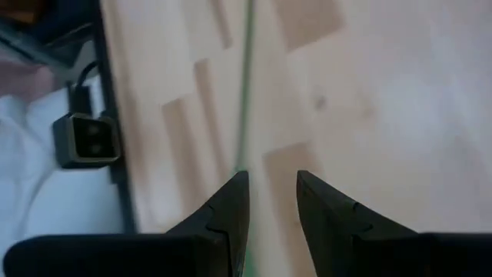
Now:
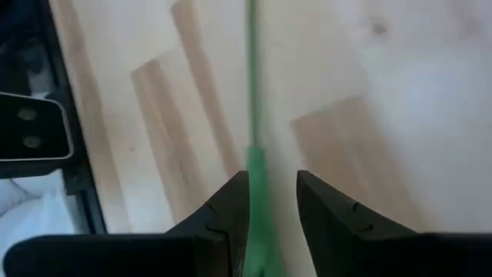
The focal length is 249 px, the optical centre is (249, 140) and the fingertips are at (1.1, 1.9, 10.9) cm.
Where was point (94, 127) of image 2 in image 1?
[132, 134]
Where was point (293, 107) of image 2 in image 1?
[264, 144]
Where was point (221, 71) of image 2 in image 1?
[222, 115]
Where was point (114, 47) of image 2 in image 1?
[152, 83]
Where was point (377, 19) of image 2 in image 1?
[320, 96]
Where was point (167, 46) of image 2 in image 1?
[188, 91]
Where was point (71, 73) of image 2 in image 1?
[119, 95]
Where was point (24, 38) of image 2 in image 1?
[89, 68]
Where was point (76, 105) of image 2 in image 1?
[121, 120]
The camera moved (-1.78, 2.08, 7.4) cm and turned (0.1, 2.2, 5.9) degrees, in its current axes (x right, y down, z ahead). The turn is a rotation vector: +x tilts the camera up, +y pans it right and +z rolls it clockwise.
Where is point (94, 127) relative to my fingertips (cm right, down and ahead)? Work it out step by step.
In image 1: (132, 134)
Lens distortion: small, but the shift is too small to rely on once the turn is undone
Estimated depth ≈ 18.9 cm
Right of the camera = (x - centre x) × depth / focal length = (94 - 249) × 18.9 / 249 = -11.8 cm
Down from the camera = (y - centre y) × depth / focal length = (127 - 140) × 18.9 / 249 = -1.0 cm
Offset = (right, down, depth) - fingertips = (-11.8, -1.0, 18.9) - (1.1, 1.9, 10.9) = (-12.9, -2.9, 8.0) cm
Between the fingers? no
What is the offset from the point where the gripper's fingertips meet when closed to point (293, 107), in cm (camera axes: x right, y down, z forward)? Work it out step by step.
In image 1: (264, 144)
Lens distortion: small
Without the rotation = (264, 144) rotated by (-0.1, -2.2, -5.9) degrees = (255, 143)
Disparity in x = 255 - 293 = -38 px
Pixels from centre = 255 - 249 = 6 px
Depth = (focal length × move right - pixels from centre × move ahead) / disparity = (249 × (-1.78) - 6 × 7.4) / (-38) = (-443.22 - 44.4) / (-38) = -487.62 / (-38) = 12.8 cm
Right of the camera = (x - centre x) × depth / focal length = (293 - 249) × 12.8 / 249 = 2.3 cm
Down from the camera = (y - centre y) × depth / focal length = (107 - 140) × 12.8 / 249 = -1.7 cm
Offset = (right, down, depth) - fingertips = (2.3, -1.7, 12.8) - (1.1, 1.9, 10.9) = (1.2, -3.6, 1.9) cm
Between the fingers? no
